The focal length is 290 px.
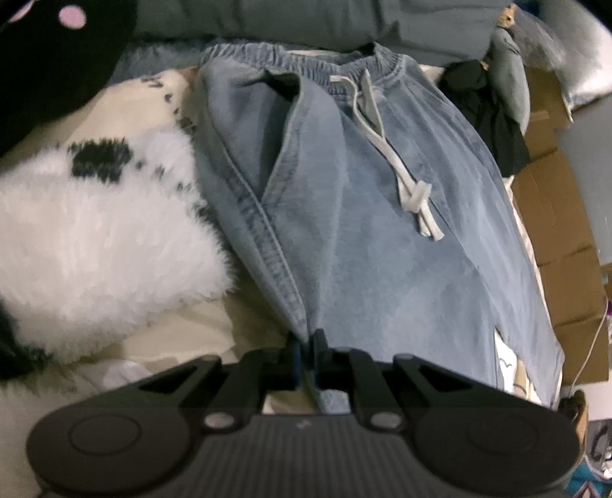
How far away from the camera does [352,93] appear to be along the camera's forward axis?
0.893 feet

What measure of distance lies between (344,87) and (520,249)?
0.48 metres

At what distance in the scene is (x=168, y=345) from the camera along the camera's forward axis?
0.512 feet

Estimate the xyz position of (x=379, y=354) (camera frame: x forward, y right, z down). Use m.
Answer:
(0.218, 0.061, 0.064)

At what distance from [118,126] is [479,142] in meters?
0.53

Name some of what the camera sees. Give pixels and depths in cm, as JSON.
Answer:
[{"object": "white drawstring", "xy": [405, 180], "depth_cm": 27.9}]

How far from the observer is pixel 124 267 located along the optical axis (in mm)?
123

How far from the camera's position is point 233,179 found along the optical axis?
0.15m

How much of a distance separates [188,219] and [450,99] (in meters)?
0.49

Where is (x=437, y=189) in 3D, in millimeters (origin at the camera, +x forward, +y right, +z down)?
(311, 163, -105)

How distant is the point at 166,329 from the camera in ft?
0.51

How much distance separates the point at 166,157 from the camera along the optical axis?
0.15 meters

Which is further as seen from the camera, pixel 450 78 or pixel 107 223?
pixel 450 78

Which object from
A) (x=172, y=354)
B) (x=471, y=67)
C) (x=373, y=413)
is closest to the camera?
(x=373, y=413)

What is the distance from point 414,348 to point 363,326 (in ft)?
0.21

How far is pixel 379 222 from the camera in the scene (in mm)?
256

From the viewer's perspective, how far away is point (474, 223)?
1.174 ft

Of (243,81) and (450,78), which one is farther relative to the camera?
(450,78)
